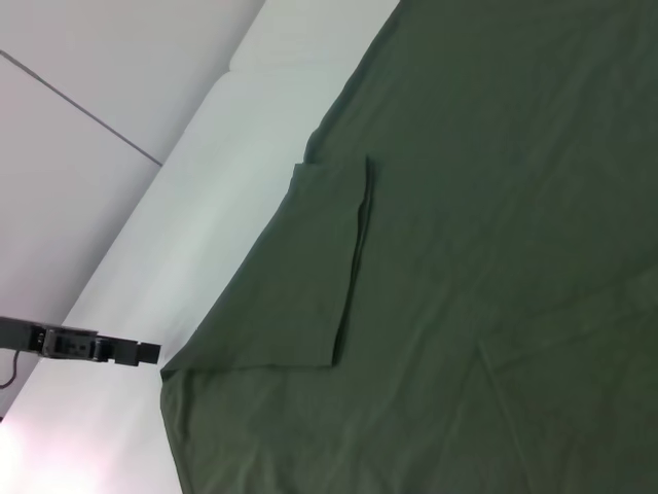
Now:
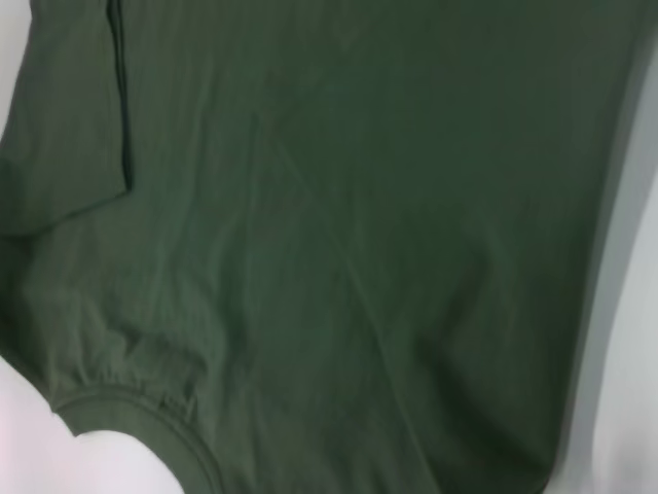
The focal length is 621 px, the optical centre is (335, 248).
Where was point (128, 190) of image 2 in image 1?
[331, 366]
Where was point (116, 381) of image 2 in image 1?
out of view
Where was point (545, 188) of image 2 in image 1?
out of view
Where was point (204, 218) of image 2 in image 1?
[401, 422]
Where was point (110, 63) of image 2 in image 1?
[348, 252]
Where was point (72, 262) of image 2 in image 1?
[258, 409]
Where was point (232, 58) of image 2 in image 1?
[468, 291]
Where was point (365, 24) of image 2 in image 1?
[611, 313]
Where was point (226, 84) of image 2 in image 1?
[455, 312]
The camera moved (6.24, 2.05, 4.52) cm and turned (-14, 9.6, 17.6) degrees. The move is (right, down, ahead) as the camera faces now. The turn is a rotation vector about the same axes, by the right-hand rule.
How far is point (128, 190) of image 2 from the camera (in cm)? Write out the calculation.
In image 1: (331, 366)
Lens distortion: small
With the camera's turn undone = (331, 366) rotated by (14, -9.6, -17.6) degrees = (241, 227)
Disparity in x = 241 - 128 = 113 px
Pixels from centre = 241 - 335 = -94 px
Depth = (focal length × move right - pixels from centre × move ahead) / disparity = (621 × 6.24 - (-94) × 4.52) / 113 = (3875.04 - (-424.88)) / 113 = 4299.92 / 113 = 38.1 cm
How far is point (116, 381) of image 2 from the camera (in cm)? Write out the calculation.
In image 1: out of view, so can't triangulate
Estimated depth ≈ 37.1 cm
